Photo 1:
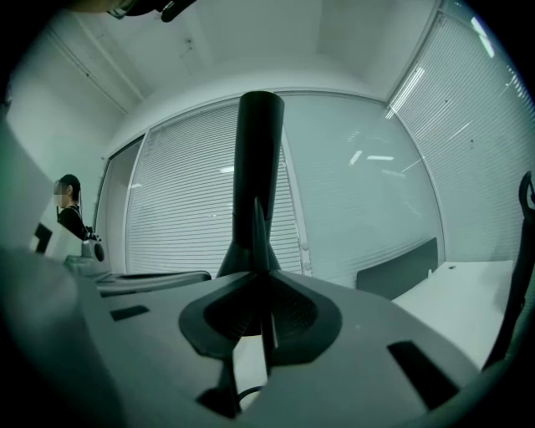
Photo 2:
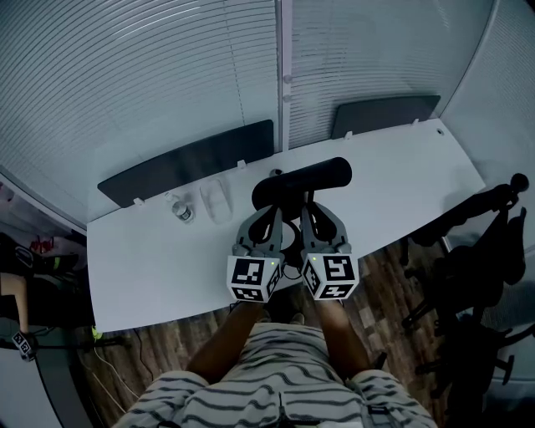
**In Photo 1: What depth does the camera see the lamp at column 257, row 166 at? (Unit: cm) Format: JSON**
{"value_cm": 11.4}

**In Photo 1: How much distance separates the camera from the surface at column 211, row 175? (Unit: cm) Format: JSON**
{"value_cm": 70.3}

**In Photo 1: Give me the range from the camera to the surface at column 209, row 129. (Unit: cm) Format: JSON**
{"value_cm": 78.9}

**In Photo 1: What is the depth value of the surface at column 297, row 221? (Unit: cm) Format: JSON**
{"value_cm": 58.6}

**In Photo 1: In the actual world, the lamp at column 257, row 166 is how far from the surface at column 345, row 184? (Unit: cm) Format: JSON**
{"value_cm": 67.2}

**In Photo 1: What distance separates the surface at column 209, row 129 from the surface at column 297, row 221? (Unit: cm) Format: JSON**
{"value_cm": 88.5}

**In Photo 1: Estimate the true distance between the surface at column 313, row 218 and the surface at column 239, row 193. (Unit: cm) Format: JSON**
{"value_cm": 53.6}

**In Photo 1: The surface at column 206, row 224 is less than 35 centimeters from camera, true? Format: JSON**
{"value": false}

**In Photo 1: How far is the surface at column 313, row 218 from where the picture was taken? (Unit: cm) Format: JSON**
{"value_cm": 59.4}

